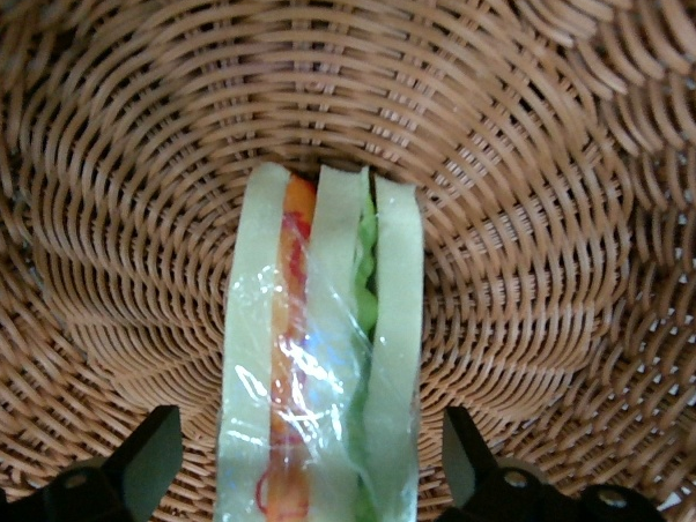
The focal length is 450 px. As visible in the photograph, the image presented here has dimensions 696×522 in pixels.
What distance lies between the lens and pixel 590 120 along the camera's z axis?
12.5cm

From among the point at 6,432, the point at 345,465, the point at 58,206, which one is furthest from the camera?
the point at 6,432

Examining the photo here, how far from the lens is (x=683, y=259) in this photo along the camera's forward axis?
5.09 inches

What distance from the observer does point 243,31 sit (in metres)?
0.121

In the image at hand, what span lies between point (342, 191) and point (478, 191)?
0.148ft

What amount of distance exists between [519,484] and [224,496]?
68 millimetres

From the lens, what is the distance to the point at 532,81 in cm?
12.2

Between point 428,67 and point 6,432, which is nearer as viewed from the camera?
point 428,67

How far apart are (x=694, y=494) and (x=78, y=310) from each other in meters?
0.228

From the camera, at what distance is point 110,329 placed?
18.2 centimetres

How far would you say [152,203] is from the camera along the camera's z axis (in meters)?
0.150

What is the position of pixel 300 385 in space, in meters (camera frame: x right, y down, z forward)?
(-0.011, 0.030, 0.106)

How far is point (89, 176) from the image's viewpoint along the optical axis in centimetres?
14.7

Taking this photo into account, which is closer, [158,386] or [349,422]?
[349,422]

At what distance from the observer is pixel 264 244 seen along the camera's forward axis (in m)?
0.112

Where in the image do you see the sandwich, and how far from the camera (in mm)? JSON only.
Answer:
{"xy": [324, 367], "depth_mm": 107}

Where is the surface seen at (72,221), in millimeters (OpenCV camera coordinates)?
(-95, -14, 155)

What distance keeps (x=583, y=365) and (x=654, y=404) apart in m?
0.026
